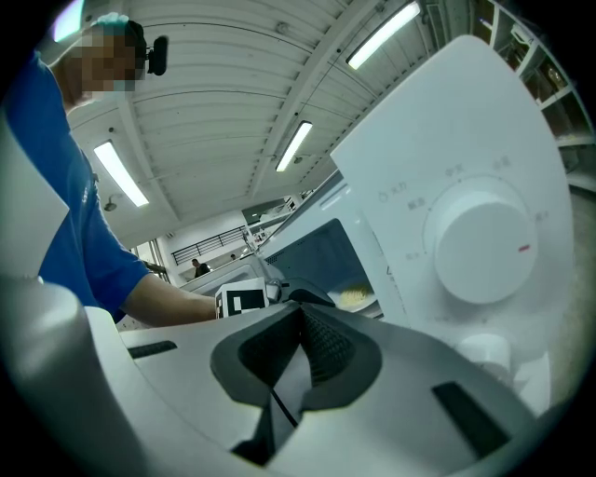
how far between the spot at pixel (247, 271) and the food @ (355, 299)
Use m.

About 0.256 meters

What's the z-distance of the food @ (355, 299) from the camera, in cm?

About 25.4 centimeters

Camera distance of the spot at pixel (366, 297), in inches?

About 9.4 inches

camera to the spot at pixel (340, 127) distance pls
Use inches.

About 99.6 inches

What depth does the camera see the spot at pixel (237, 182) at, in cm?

About 287.3 centimeters

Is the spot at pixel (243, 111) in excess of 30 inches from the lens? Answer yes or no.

Yes

